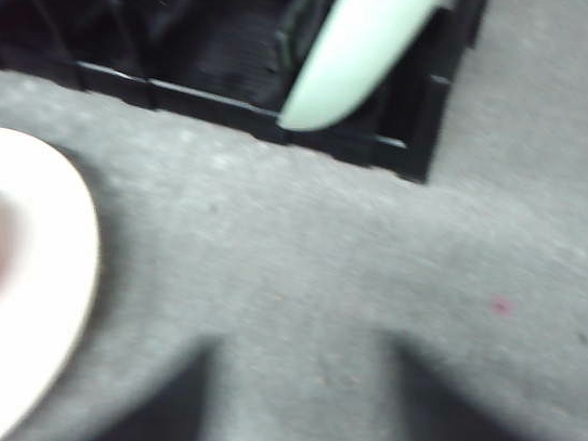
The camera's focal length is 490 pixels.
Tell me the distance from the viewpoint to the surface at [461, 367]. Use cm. 22.0 centimeters
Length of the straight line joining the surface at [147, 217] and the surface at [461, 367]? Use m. 0.182 meters
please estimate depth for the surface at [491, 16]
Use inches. 12.5 inches
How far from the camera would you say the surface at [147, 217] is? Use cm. 27.7 centimeters
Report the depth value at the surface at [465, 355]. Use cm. 22.3 centimeters
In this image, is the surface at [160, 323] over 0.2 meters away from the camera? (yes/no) Yes
